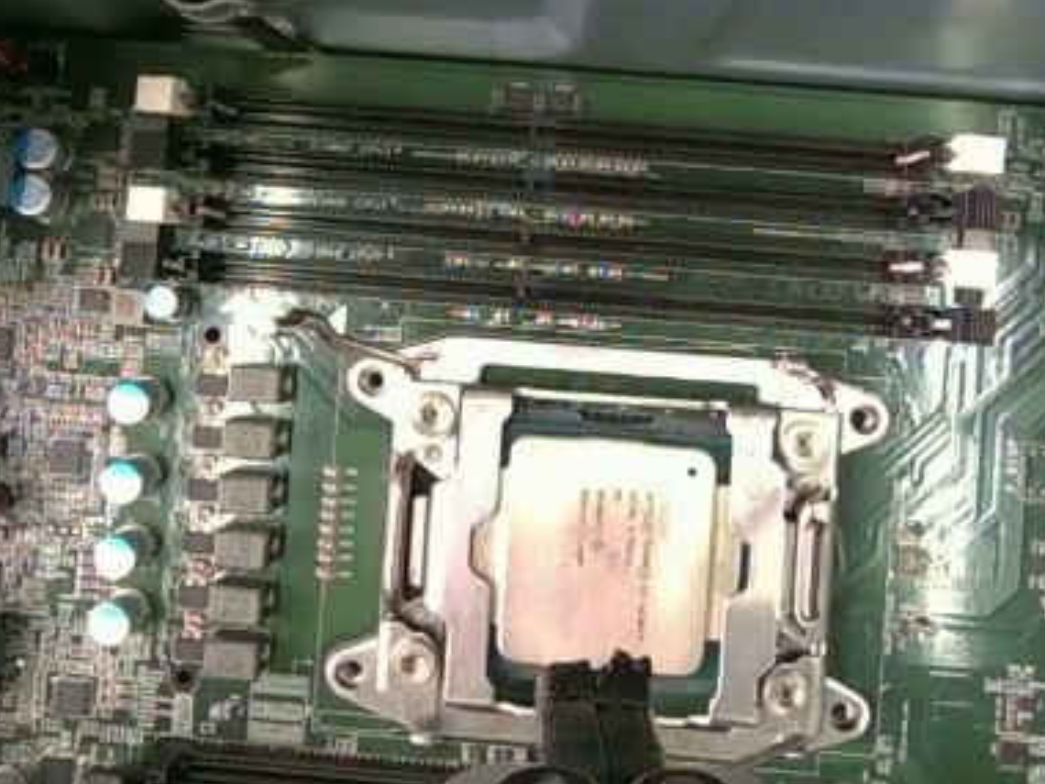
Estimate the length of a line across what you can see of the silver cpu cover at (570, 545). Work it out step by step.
Physical span ≈ 8.1 cm
Endpoints: (390, 534), (829, 563)
Apparent span = √((829 - 390)² + (563 - 534)²) = 440 px
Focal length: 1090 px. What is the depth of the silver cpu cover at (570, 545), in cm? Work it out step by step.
Distance = focal length × physical span / apparent span = 1090 × 8.1 / 440 = 20.1 cm
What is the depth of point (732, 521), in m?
0.200
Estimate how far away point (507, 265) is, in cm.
21.0
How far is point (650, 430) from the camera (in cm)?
20.3
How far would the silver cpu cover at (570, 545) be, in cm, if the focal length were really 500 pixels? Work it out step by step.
Distance = focal length × physical span / apparent span = 500 × 8.1 / 440 = 9.2 cm
